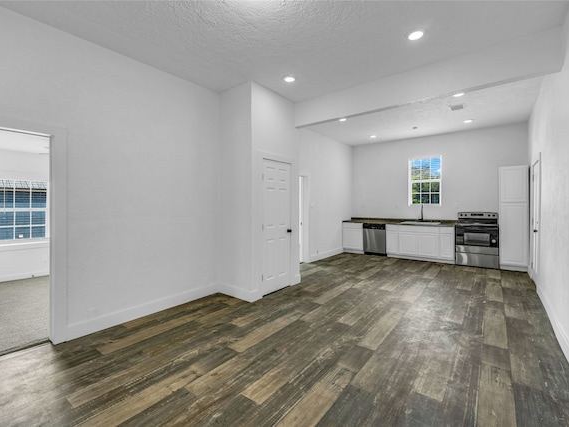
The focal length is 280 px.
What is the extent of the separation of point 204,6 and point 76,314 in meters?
3.23

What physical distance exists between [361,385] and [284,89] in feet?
12.7

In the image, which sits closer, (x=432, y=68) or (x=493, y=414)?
(x=493, y=414)

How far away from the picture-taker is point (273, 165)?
4.37 metres

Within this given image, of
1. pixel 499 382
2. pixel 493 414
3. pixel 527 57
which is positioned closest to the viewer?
pixel 493 414

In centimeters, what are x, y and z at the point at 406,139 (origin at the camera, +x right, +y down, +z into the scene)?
(324, -196, 742)

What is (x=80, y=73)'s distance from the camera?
9.67 ft

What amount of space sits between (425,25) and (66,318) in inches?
181

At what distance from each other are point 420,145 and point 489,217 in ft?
7.84

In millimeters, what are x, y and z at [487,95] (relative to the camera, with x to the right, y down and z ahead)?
(3221, -1872, 4423)

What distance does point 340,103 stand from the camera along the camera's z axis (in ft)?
14.1

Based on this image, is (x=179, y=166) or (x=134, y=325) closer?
(x=134, y=325)

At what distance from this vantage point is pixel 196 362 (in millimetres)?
2451

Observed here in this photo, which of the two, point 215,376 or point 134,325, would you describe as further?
point 134,325

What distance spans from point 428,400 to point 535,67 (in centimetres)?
338

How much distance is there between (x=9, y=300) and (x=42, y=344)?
1974 mm

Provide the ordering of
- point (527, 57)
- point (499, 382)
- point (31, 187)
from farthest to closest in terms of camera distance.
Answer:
point (31, 187)
point (527, 57)
point (499, 382)

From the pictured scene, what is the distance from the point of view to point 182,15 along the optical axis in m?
2.59

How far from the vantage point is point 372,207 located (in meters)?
8.09

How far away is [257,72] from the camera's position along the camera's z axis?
3.70 meters

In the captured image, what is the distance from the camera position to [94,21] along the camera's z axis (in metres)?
2.67

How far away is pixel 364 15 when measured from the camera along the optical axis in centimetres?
259

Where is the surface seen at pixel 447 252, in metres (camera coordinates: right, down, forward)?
(3.68, 0.88, 6.31)
